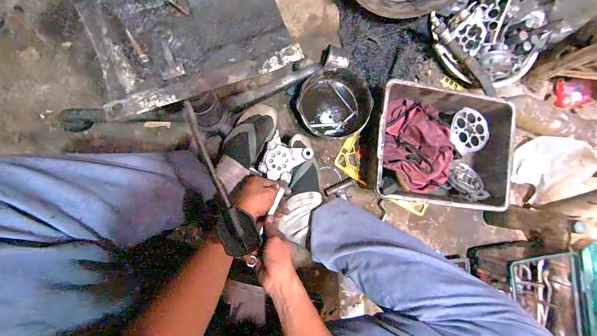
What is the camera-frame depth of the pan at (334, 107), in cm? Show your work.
Opposite edges: (294, 103), (373, 103)
Actual size across the view ≈ 21.9 cm
Size in pixels = 373 - 294 = 79 px
Focal length ≈ 260 px
Depth = focal length * actual size / size in pixels = 260 * 21.9 / 79 = 72.1 cm
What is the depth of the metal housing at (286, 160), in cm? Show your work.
Opposite edges: (301, 136), (266, 176)
Actual size across the view ≈ 11.4 cm
Size in pixels = sqrt((301 - 266)^2 + (176 - 136)^2) = 53 px
Depth = focal length * actual size / size in pixels = 260 * 11.4 / 53 = 55.9 cm
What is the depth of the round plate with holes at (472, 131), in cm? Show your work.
Opposite edges: (466, 107), (466, 154)
Actual size across the view ≈ 12.8 cm
Size in pixels = 154 - 107 = 47 px
Depth = focal length * actual size / size in pixels = 260 * 12.8 / 47 = 70.8 cm
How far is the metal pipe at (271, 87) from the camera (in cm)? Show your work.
Opposite edges: (223, 107), (321, 67)
Actual size across the view ≈ 27.2 cm
Size in pixels = sqrt((321 - 223)^2 + (107 - 67)^2) = 106 px
Depth = focal length * actual size / size in pixels = 260 * 27.2 / 106 = 66.7 cm
